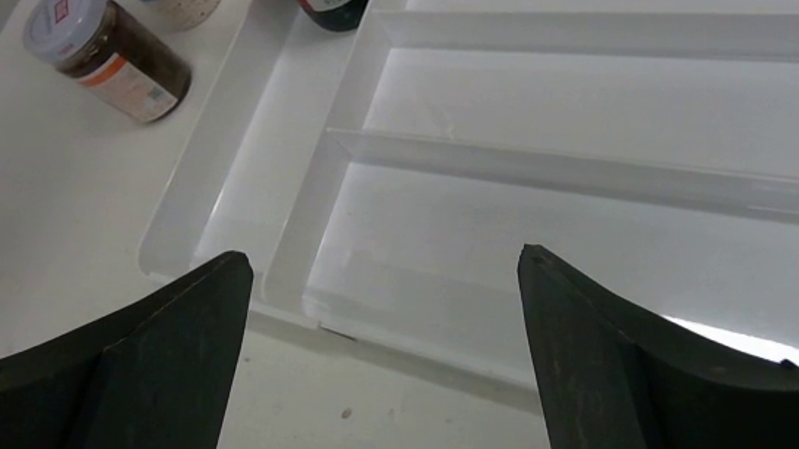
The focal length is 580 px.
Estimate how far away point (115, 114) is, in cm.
46.3
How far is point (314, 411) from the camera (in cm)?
29.2
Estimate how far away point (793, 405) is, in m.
0.044
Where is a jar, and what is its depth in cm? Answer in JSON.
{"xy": [78, 30], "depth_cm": 36.1}
